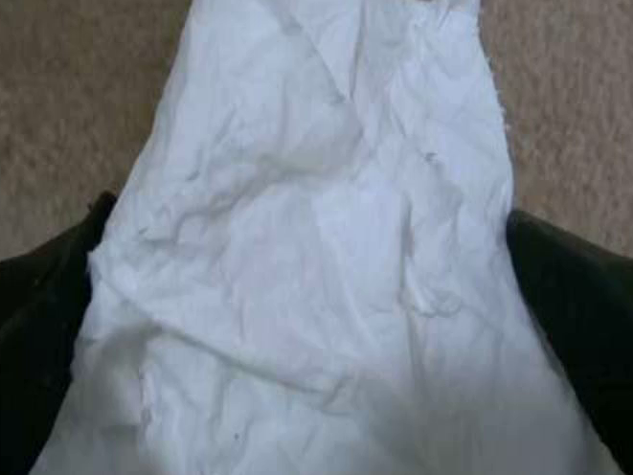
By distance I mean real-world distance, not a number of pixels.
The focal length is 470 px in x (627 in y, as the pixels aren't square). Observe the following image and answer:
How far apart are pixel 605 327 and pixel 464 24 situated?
72 mm

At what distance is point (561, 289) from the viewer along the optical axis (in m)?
0.105

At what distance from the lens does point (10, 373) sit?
2.96 inches

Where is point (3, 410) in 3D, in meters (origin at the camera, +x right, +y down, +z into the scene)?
(-0.053, 0.022, 0.073)

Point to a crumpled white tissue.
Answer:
(305,253)

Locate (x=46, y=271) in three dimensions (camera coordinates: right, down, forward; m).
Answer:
(-0.054, 0.005, 0.089)

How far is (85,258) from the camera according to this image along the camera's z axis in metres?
0.100

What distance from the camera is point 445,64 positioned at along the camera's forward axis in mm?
129

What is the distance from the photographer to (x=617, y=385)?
9.1 cm

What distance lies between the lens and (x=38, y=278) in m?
0.087

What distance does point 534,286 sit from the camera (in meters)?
0.112

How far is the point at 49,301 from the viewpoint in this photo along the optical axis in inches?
3.39

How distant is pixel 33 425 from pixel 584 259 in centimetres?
11.1
